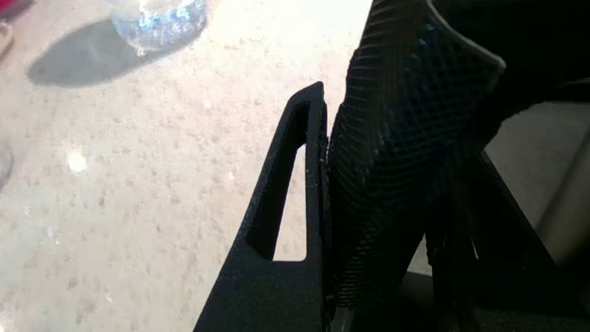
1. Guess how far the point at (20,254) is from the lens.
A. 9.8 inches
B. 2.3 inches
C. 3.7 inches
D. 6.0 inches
A
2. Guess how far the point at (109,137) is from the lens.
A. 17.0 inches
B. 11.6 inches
B
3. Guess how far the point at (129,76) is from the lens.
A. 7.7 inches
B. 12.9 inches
B
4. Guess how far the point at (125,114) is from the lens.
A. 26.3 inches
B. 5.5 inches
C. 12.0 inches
C
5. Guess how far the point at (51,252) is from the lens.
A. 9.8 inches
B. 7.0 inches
A
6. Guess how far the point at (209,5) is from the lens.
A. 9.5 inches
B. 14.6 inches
B
